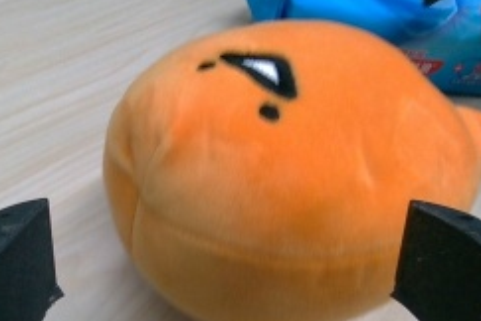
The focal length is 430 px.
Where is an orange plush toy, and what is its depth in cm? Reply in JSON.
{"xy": [282, 133], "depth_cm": 11.8}
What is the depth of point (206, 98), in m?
0.124
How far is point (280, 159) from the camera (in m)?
0.116
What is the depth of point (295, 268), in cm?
12.1
